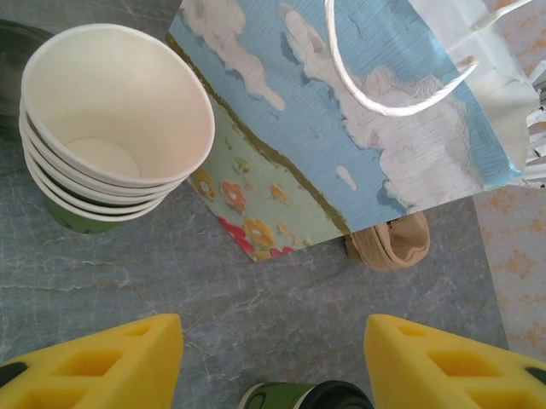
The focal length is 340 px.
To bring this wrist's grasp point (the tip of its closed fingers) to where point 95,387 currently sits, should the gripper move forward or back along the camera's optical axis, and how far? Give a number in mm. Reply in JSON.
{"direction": "back", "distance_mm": 36}

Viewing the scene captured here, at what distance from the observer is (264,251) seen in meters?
0.354

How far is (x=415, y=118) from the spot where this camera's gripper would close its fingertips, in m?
0.147

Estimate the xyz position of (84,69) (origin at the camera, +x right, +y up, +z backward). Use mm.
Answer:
(-100, 74, -180)

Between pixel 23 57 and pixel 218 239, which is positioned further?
pixel 218 239

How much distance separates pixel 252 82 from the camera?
0.227m

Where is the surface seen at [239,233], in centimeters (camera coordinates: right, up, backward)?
(-3.2, -3.0, -36.0)

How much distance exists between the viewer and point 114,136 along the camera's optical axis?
252mm

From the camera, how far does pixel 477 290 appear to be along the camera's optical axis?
63.3cm

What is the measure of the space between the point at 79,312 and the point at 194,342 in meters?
0.104

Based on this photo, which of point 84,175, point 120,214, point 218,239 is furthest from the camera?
point 218,239

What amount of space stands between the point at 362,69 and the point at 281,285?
0.270 metres

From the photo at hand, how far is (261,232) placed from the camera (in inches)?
13.15

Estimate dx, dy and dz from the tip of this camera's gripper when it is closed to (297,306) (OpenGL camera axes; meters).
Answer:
(0.032, -0.085, -0.302)

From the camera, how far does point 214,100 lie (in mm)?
261

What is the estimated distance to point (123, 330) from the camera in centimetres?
7.9

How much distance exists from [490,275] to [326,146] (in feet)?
2.084

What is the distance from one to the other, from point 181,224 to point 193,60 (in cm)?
16.3

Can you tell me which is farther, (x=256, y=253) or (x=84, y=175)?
(x=256, y=253)

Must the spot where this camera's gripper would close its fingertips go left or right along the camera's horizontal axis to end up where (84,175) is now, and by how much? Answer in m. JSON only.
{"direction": "left", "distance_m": 0.088}

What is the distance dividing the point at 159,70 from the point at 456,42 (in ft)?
0.693

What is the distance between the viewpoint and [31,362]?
65mm

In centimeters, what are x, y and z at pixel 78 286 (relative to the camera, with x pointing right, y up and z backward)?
(-15.9, -6.8, -28.0)

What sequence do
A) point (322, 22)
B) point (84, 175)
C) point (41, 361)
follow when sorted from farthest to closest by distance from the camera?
point (322, 22) → point (84, 175) → point (41, 361)

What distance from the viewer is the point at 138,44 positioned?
0.599 feet

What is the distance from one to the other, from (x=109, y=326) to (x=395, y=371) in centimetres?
27.5
